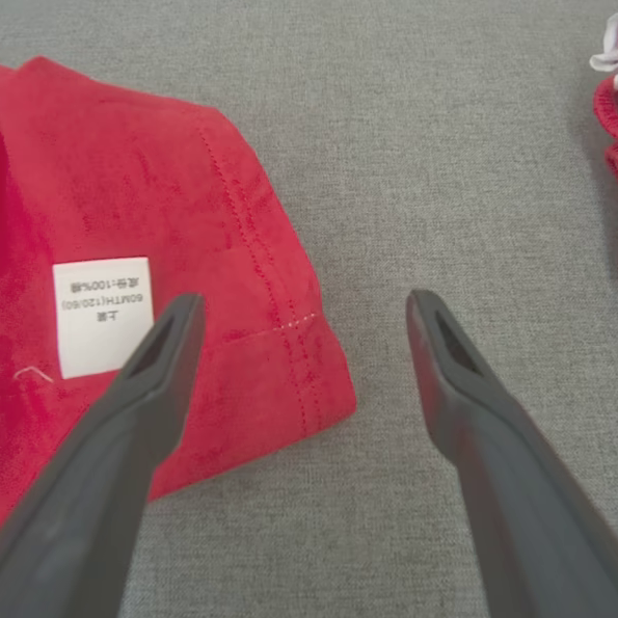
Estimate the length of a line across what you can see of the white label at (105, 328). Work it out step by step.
Physical size ≈ 3.2 cm
Opposite edges: (100, 260), (109, 370)
Size in pixels = √((109 - 100)² + (370 - 260)²) = 110 px
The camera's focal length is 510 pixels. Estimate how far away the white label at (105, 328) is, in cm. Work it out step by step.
Distance from the camera = focal length · physical size / size in pixels = 510 · 3.2 / 110 = 14.8 cm
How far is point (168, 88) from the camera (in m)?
0.241
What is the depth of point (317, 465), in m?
0.166
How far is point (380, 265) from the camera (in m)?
0.195
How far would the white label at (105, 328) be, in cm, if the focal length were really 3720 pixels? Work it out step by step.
Distance from the camera = focal length · physical size / size in pixels = 3720 · 3.2 / 110 = 108.2 cm
